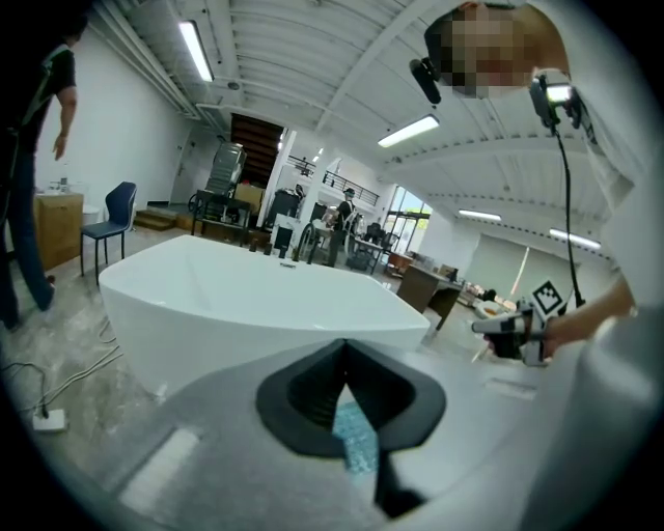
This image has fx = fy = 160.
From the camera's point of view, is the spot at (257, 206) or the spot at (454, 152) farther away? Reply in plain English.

The spot at (257, 206), by depth.

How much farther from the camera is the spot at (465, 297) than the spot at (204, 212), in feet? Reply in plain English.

The spot at (465, 297) is 6.8 feet farther back.

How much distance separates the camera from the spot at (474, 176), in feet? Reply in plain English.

Close to 8.0 feet.

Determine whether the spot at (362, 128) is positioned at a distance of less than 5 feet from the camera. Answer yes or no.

no

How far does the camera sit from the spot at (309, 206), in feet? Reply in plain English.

It's about 10.7 feet away.

